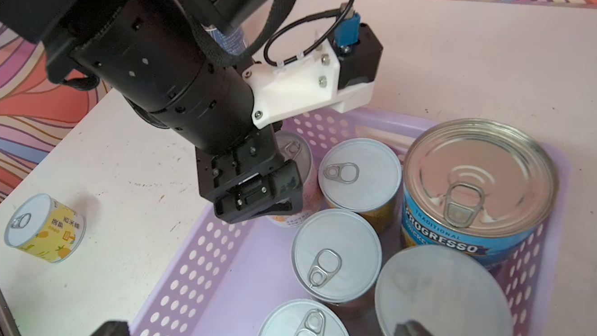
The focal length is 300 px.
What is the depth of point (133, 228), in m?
0.428
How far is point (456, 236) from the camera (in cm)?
19.6
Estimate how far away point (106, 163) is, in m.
0.528
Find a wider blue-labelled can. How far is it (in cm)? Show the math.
Position in the image: (480, 174)
Edges: (460, 250), (496, 122)
Size in pixels = sqrt((496 - 460)**2 + (250 - 122)**2) = 133 px
True size ~ 8.9 cm
Depth = focal length * true size / size in pixels = 300 * 8.9 / 133 = 20.1 cm
